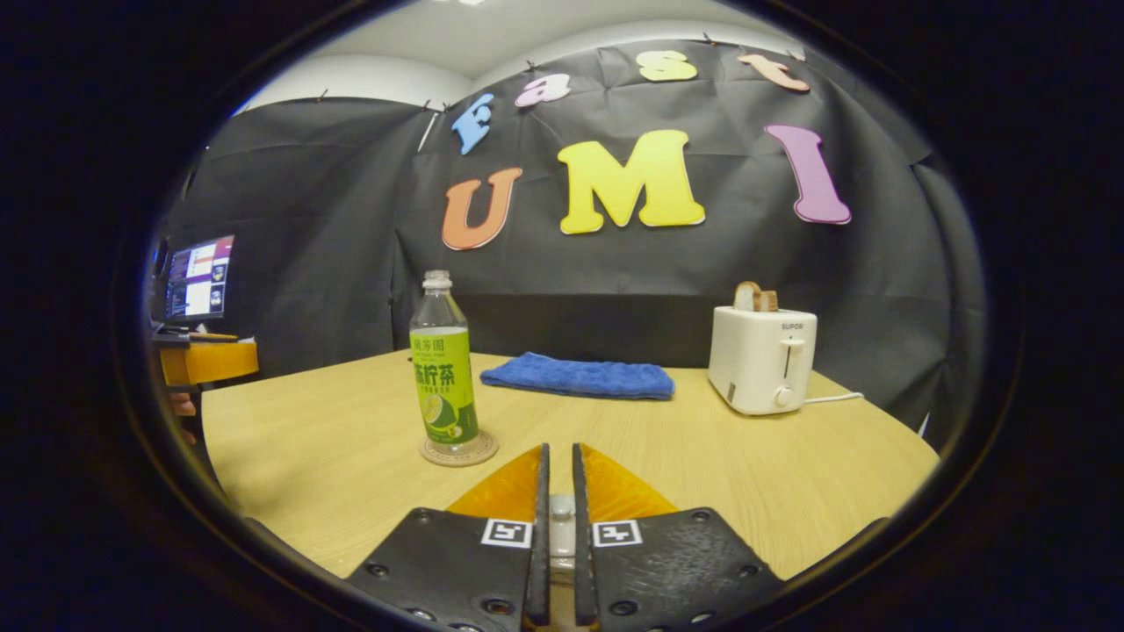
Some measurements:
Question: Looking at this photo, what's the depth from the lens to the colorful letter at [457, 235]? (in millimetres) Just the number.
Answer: 832

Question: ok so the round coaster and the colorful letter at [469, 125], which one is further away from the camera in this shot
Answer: colorful letter

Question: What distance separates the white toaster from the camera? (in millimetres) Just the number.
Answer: 301

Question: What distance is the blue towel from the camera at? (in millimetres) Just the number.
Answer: 528

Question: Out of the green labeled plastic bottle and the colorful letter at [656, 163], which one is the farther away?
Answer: colorful letter

